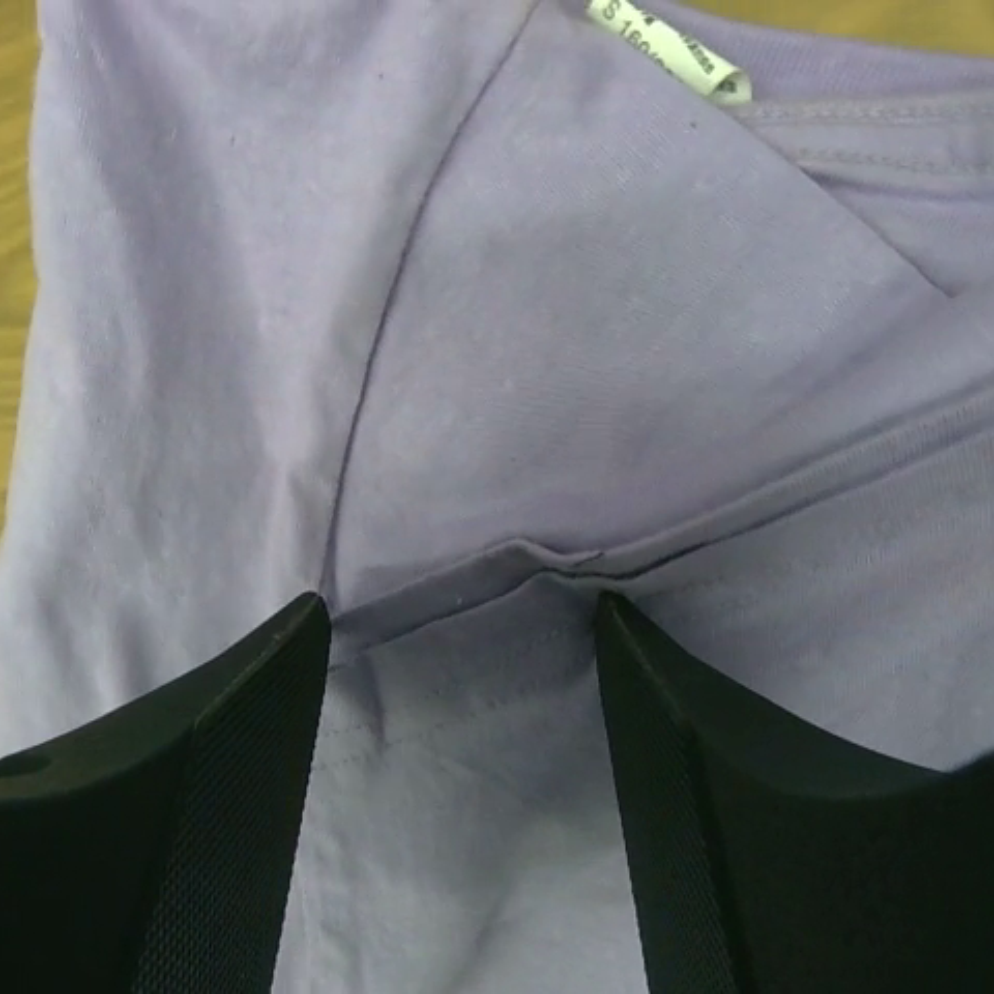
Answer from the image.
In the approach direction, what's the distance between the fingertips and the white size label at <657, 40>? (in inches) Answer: 2.6 inches
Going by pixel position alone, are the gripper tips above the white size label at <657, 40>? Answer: no
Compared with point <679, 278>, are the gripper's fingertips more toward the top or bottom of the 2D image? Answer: bottom
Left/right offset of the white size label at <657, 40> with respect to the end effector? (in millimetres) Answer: right by 35 millimetres
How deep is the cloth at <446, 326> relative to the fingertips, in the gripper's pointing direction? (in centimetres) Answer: 4.2 centimetres
